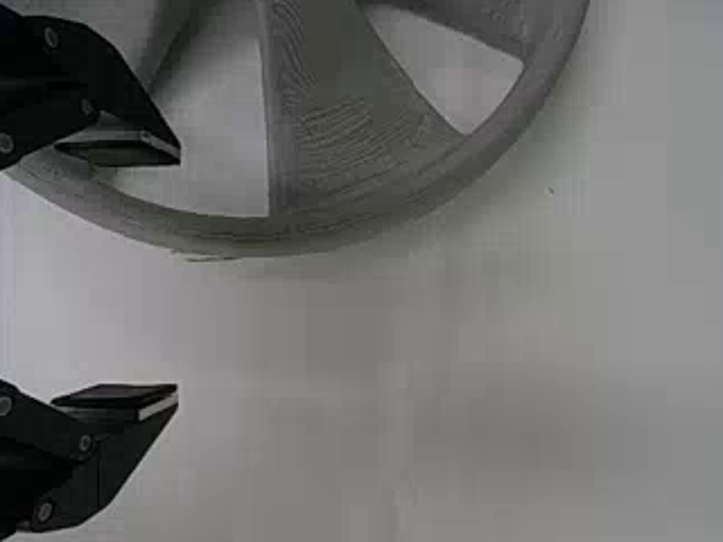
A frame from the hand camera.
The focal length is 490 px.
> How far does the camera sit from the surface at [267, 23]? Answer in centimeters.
21.7
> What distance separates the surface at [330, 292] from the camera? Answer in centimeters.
23.7
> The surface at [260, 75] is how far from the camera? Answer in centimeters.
23.2
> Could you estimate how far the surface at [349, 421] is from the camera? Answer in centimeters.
23.7
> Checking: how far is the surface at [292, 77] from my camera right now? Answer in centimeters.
21.9
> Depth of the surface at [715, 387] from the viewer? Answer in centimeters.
24.3
